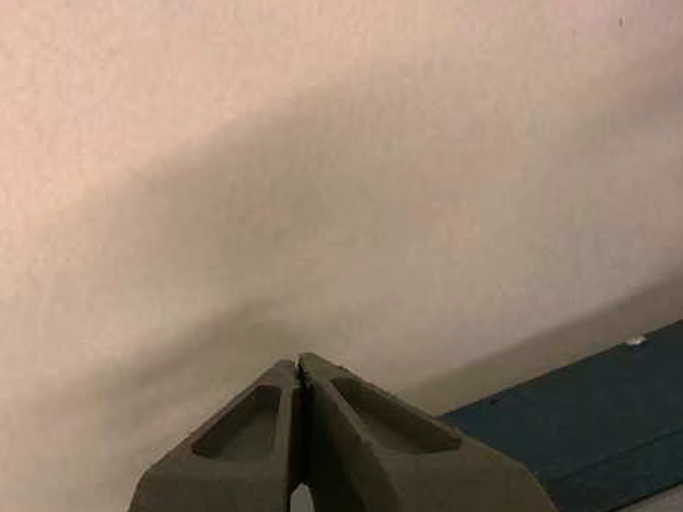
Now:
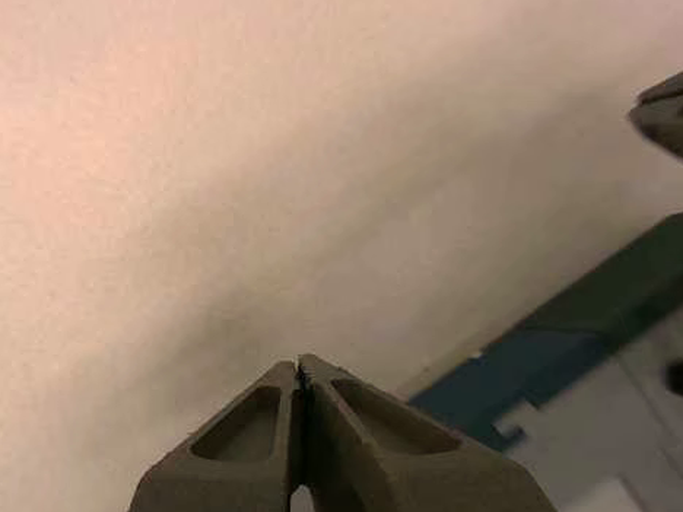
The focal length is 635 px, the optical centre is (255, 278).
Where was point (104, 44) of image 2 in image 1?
[180, 104]
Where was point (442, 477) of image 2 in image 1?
on the gripper
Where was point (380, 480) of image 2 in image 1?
on the gripper
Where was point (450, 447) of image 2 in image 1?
on the gripper
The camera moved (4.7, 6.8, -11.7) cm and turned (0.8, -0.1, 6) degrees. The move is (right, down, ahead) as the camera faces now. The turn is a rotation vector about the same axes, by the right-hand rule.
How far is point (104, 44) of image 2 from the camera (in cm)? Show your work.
Same point in image 1: (180, 104)
Lens distortion: small
Corrected for the turn = (180, 104) rotated by (-0.8, 0.1, -6) degrees = (164, 122)
Parallax in y = 122 − 44 = 78 px
Pixels from centre = 122 − 278 = -156 px
Depth = (focal length × move down − pixels from centre × move ahead) / parallax = (635 × 6.8 − (-156) × (-11.7)) / 78 = (4318 − 1825.2) / 78 = 2492.8 / 78 = 32.0 cm
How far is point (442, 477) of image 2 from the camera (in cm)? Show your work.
Same point in image 1: it moves with the camera, so can't triangulate
Estimated depth ≈ 8.2 cm
